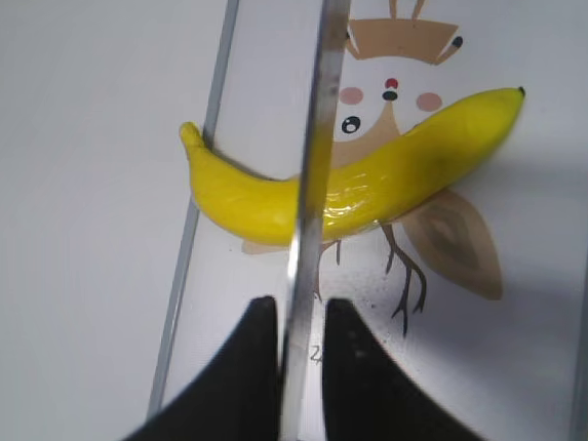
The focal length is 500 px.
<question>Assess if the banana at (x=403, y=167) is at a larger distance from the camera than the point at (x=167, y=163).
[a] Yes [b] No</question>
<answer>[b] No</answer>
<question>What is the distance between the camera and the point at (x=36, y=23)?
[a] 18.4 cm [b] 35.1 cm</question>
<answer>[b] 35.1 cm</answer>
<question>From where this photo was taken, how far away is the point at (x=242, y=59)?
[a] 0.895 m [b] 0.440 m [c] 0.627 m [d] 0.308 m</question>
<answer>[d] 0.308 m</answer>
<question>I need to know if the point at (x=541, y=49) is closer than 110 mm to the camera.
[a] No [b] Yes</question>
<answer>[a] No</answer>
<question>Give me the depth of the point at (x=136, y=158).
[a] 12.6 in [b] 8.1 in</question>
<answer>[a] 12.6 in</answer>
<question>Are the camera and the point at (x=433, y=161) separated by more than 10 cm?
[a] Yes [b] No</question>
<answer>[a] Yes</answer>
